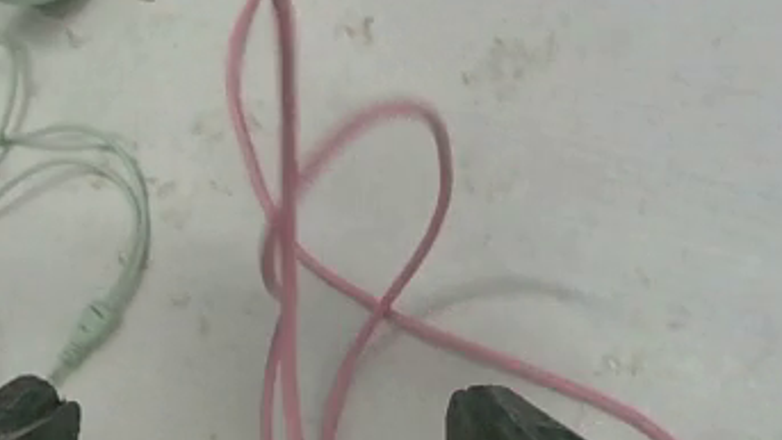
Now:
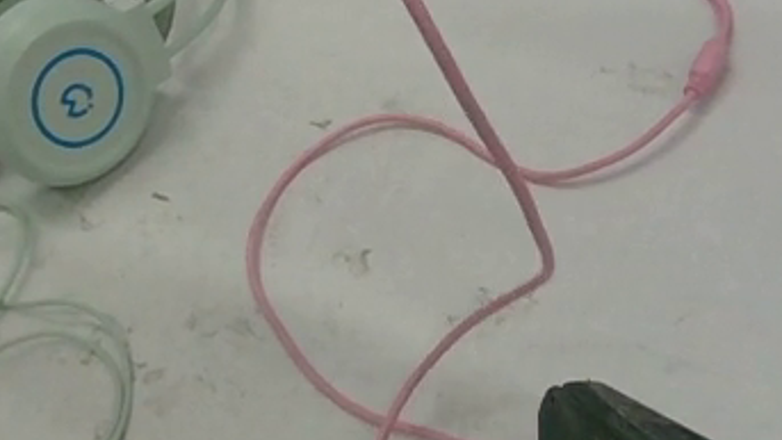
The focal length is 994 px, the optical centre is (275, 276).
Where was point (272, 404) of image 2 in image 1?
[290, 200]
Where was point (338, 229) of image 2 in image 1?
[335, 1]
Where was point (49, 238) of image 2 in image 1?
[39, 61]
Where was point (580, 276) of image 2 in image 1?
[601, 11]
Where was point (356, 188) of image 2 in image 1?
out of view
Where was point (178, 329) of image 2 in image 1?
[184, 136]
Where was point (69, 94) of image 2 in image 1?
out of view
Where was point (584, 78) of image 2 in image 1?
out of view
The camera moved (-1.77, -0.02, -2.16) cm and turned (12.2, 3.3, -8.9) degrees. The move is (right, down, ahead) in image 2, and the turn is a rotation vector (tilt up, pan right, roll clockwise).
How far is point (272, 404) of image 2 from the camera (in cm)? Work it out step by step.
Match in image 1: (290, 200)
Lens distortion: small
With the camera's turn undone = (290, 200) rotated by (-12.2, -3.3, 8.9) degrees = (228, 411)
Shift in x = 228 - 272 = -44 px
Pixels from centre = 228 - 275 = -47 px
Depth = (focal length * move right - pixels from centre * move ahead) / shift = (994 * (-1.77) - (-47) * (-2.16)) / (-44) = (-1759.38 - 101.52) / (-44) = -1860.9 / (-44) = 42.3 cm
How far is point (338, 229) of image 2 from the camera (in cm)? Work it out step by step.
Match in image 1: (335, 1)
Lens distortion: small
With the camera's turn undone = (335, 1) rotated by (-12.2, -3.3, 8.9) degrees = (301, 227)
Shift in x = 301 - 338 = -37 px
Pixels from centre = 301 - 275 = 26 px
Depth = (focal length * move right - pixels from centre * move ahead) / shift = (994 * (-1.77) - 26 * (-2.16)) / (-37) = (-1759.38 - (-56.16)) / (-37) = -1703.22 / (-37) = 46.0 cm
